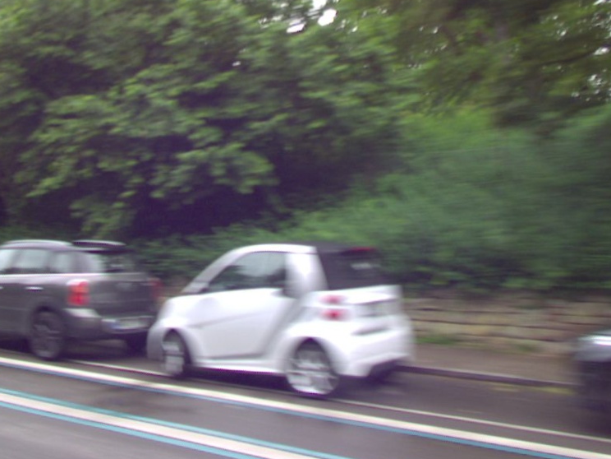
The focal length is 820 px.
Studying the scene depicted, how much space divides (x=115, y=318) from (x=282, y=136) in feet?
18.5

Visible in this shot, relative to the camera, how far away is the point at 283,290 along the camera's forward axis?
9.69m

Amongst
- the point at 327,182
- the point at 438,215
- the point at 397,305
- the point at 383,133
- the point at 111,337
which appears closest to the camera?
the point at 397,305

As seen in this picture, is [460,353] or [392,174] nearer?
[460,353]

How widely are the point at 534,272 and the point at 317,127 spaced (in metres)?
4.49

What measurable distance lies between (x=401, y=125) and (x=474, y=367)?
20.8 ft

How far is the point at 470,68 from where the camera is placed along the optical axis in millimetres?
25391

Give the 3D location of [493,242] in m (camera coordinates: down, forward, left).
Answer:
(0.17, 11.60, -2.52)

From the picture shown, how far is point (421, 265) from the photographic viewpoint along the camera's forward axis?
40.0 feet

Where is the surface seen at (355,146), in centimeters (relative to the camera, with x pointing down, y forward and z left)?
(-180, 1860, -106)

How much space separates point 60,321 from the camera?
1031 cm

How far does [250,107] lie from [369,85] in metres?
2.29

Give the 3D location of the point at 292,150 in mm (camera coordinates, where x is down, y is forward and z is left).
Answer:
(-1595, 16950, 285)

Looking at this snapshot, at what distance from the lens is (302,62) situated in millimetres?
15177

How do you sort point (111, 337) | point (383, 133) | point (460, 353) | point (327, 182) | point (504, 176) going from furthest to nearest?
point (327, 182) > point (383, 133) > point (504, 176) > point (460, 353) > point (111, 337)

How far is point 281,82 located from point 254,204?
8.98 feet

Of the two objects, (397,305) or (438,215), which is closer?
(397,305)

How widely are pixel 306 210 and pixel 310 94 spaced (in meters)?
2.43

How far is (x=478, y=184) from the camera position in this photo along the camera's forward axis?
47.0 feet

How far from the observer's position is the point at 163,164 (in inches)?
599

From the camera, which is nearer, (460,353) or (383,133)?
(460,353)

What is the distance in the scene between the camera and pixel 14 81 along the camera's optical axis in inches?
610

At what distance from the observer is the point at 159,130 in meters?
14.3
